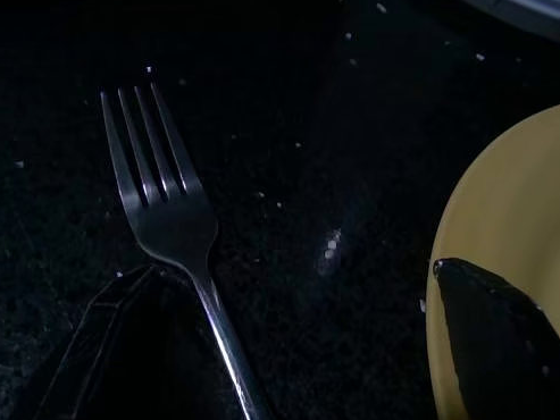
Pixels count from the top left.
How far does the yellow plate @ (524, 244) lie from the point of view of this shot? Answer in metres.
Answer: Somewhere near 0.129 m.
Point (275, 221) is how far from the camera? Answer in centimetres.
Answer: Somewhere near 13.4 cm.
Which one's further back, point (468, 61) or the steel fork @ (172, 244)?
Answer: Point (468, 61) lies farther out.
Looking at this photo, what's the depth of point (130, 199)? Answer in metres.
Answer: 0.130 m, roughly.
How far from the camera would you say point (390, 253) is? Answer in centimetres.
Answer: Its depth is about 13.1 cm.
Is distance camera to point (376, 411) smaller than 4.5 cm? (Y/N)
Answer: N.
